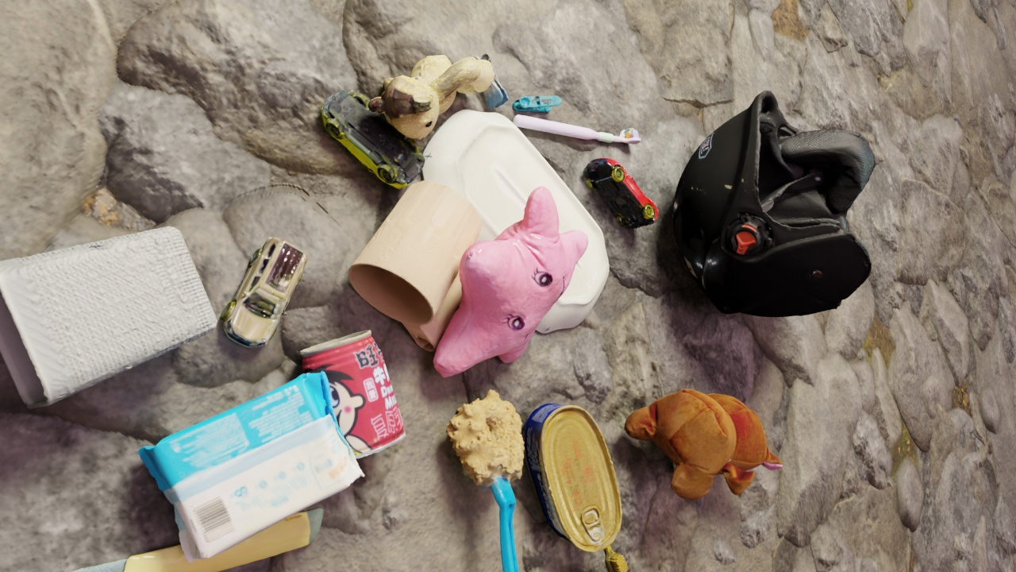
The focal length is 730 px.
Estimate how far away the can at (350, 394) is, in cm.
60.0
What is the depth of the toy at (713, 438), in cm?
83.7
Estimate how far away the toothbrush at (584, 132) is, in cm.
84.5
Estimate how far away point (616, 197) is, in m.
0.84
